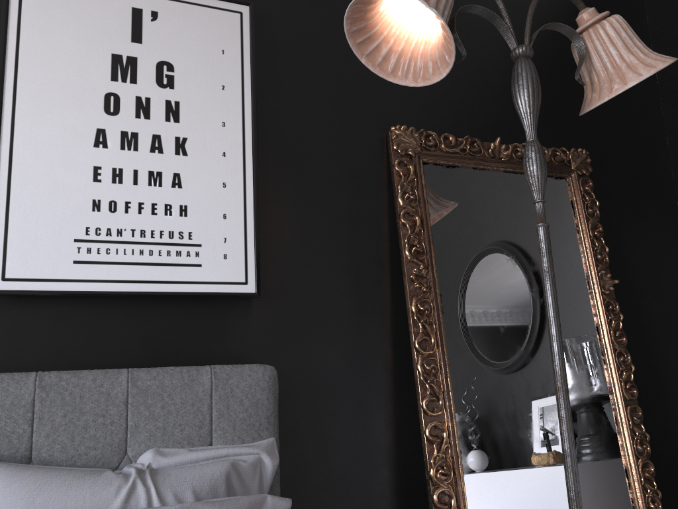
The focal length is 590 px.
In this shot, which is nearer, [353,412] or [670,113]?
[353,412]

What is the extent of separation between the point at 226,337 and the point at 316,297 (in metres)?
0.35

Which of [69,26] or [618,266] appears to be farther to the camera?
[618,266]

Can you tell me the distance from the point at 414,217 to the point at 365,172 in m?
0.25

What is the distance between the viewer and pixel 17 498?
1.31 m

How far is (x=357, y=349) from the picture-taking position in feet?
6.81

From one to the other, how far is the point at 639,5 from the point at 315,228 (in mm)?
2248

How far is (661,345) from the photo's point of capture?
2626mm

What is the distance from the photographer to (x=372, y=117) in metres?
2.29

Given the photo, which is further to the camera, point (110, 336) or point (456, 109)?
point (456, 109)

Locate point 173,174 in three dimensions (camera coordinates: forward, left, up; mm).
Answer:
(1901, 535, 296)

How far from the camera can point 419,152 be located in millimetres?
2267

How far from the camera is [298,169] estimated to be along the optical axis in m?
2.13

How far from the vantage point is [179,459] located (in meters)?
1.58

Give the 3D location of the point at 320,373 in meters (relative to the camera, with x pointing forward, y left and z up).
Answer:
(2.01, 0.06, -0.37)

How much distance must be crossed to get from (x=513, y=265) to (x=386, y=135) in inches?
28.2

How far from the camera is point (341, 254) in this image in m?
2.12

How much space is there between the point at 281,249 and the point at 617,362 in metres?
1.42

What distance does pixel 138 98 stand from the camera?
75.1 inches

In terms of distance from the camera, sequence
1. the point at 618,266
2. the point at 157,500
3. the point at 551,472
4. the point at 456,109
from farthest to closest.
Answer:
the point at 618,266 → the point at 456,109 → the point at 551,472 → the point at 157,500

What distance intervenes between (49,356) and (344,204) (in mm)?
1096

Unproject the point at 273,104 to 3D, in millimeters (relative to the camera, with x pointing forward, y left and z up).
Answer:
(2142, 238, 590)

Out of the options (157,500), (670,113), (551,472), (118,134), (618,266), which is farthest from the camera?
(670,113)
